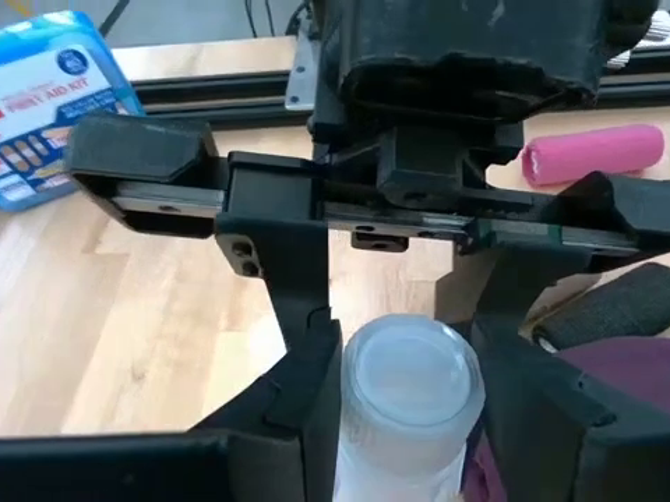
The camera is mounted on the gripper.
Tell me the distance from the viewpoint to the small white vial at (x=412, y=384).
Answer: around 9.5 centimetres
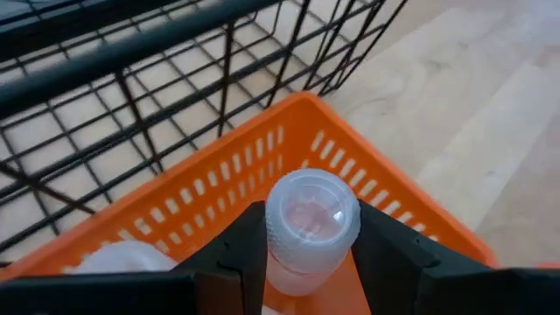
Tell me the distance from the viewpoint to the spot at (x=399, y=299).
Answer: around 6.7 centimetres
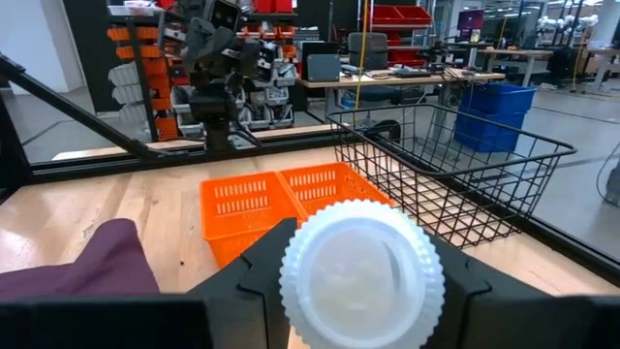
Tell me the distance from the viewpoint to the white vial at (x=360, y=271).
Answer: around 6.3 centimetres
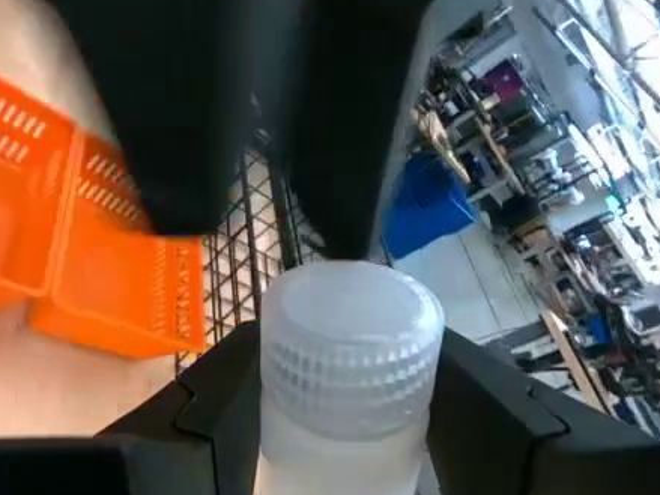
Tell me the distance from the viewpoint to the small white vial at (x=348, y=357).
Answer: around 7.9 centimetres
